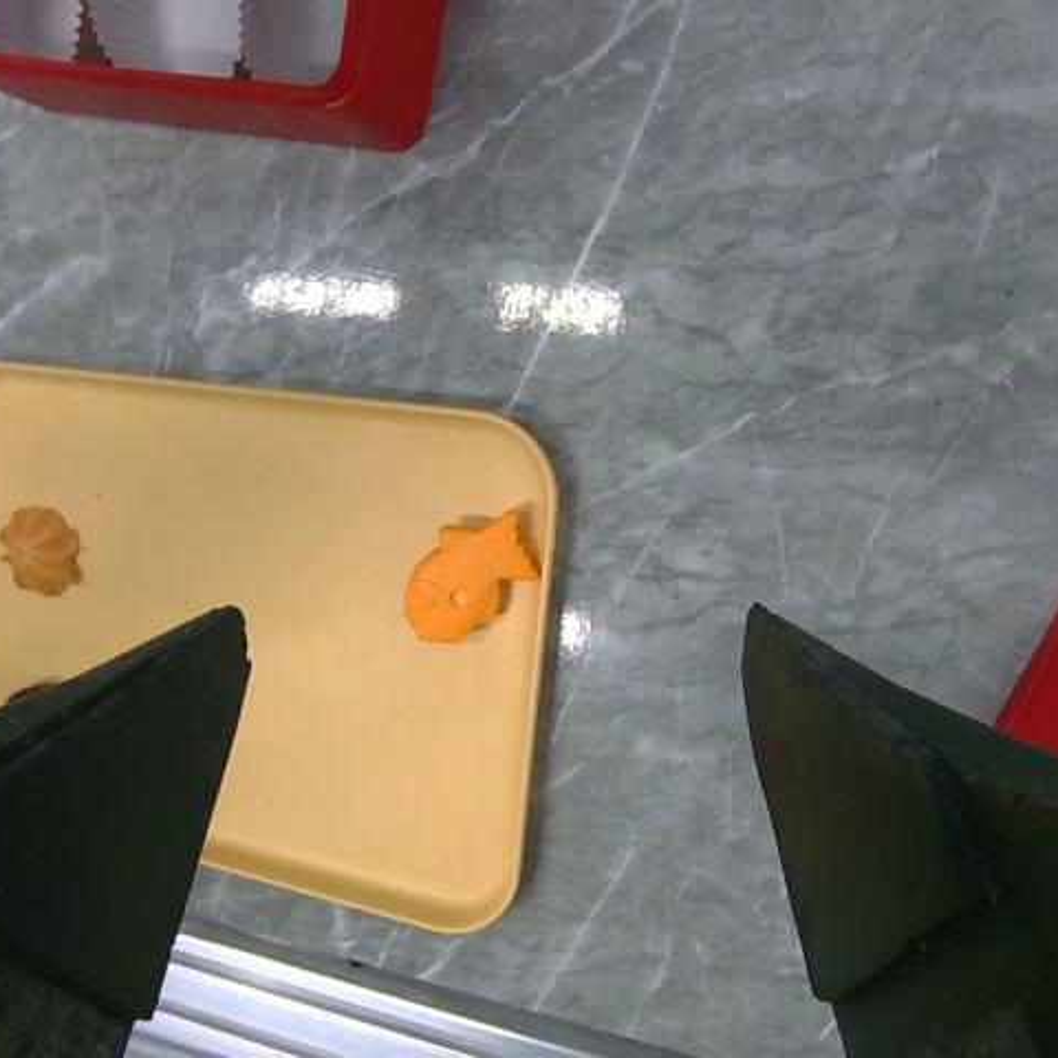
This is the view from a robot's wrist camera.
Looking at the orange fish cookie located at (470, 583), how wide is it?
3.8 centimeters

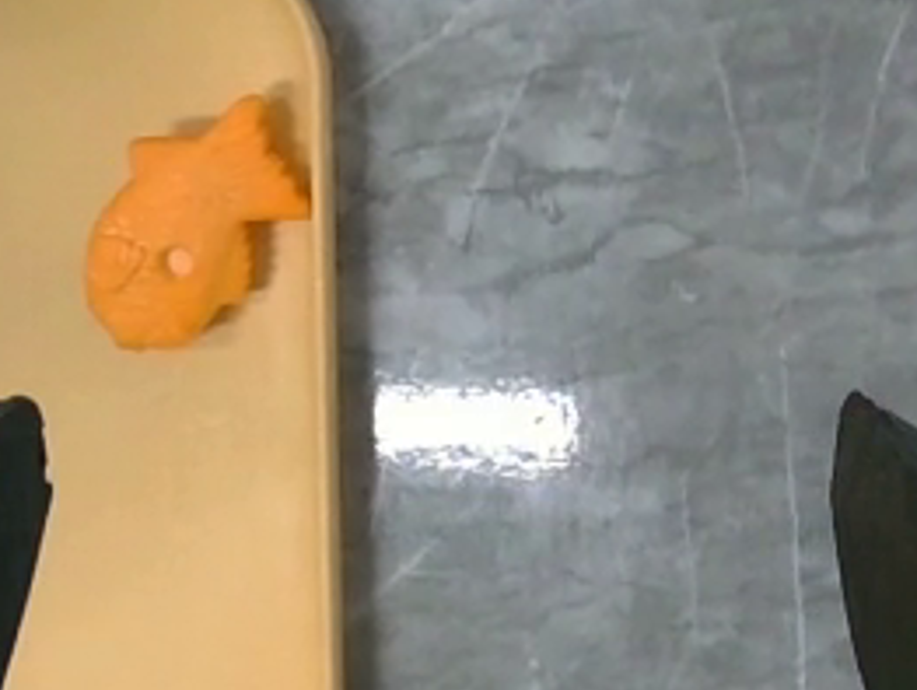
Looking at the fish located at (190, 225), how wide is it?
5.4 centimeters

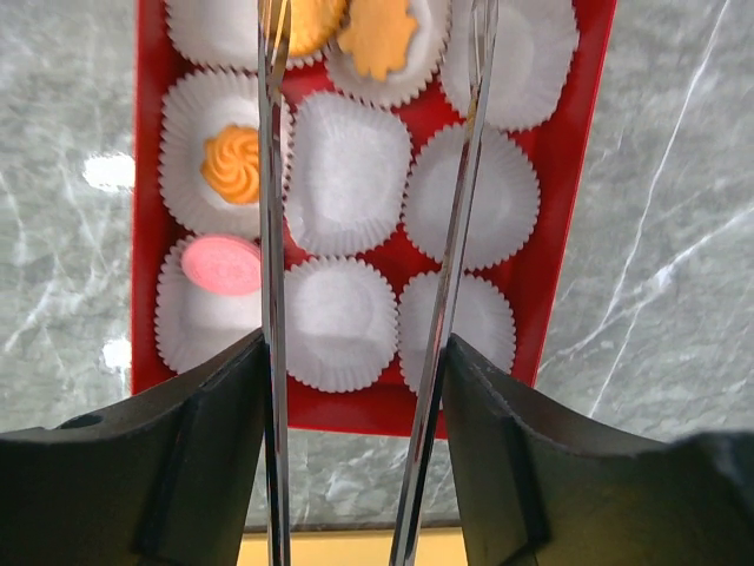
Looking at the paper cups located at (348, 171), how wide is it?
5.8 centimeters

